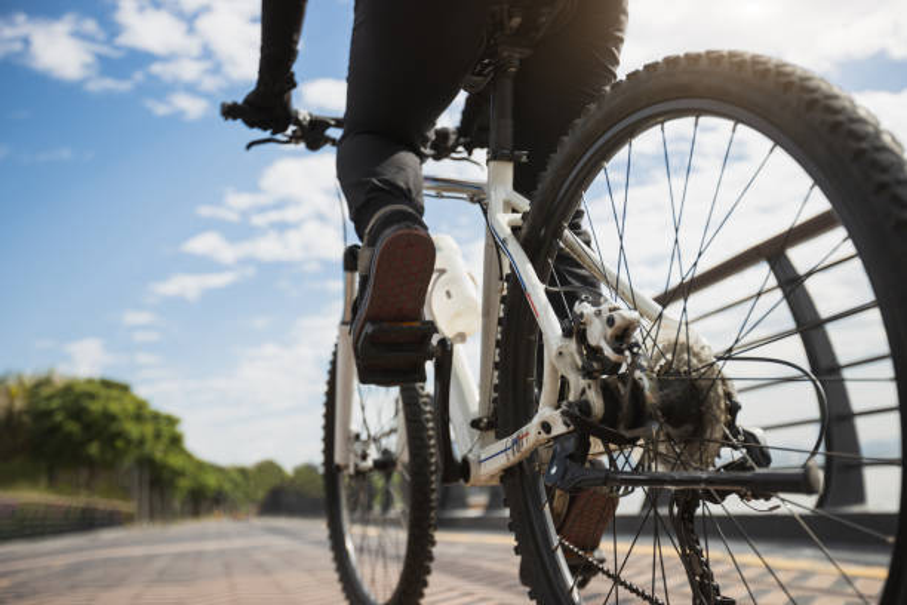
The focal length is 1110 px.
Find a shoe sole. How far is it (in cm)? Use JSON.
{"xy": [397, 279], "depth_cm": 153.0}
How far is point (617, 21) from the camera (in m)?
1.795
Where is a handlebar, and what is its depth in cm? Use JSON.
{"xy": [322, 123], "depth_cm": 219.3}
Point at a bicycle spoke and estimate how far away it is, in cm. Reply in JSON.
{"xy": [839, 519], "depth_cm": 111.9}
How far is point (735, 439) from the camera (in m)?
1.300
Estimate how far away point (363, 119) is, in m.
1.616
